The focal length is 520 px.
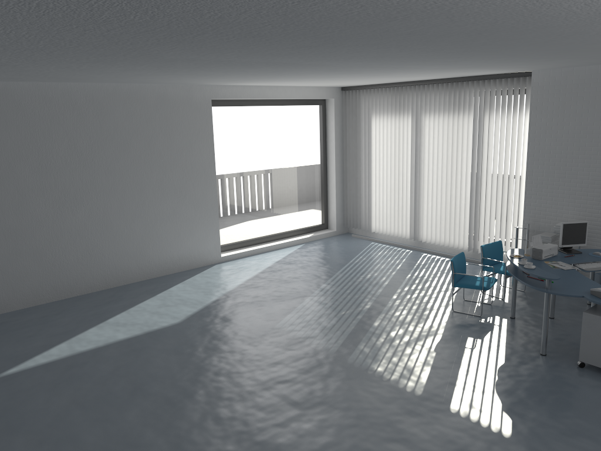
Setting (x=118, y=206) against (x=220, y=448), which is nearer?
(x=220, y=448)

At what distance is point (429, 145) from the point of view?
964 centimetres

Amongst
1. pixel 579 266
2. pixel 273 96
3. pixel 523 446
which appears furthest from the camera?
pixel 273 96

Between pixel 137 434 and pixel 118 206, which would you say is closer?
pixel 137 434

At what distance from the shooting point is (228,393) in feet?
16.7

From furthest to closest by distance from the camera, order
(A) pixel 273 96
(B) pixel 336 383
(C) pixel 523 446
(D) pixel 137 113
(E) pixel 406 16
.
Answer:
(A) pixel 273 96
(D) pixel 137 113
(B) pixel 336 383
(C) pixel 523 446
(E) pixel 406 16

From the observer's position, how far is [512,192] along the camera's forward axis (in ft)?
28.4

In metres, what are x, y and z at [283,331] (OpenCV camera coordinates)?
(-0.22, 1.33, 6.51)

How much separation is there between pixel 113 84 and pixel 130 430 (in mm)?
5424

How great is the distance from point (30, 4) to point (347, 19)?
5.68ft

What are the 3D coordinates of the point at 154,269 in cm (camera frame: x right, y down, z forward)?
(-249, 75, 885)

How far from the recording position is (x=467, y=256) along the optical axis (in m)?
9.56

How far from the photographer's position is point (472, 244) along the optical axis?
9.39 meters

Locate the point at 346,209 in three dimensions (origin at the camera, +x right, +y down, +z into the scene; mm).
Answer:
(1027, -347, 11605)

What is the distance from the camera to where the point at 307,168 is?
1122 centimetres

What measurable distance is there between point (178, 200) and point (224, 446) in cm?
541

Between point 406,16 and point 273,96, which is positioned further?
point 273,96

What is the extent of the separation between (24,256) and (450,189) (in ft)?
23.4

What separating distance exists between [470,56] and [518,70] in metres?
2.63

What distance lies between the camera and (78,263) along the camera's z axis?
803 cm

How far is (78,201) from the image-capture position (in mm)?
7893

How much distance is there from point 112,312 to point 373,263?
4.46 meters

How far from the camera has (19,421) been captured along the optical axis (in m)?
4.71
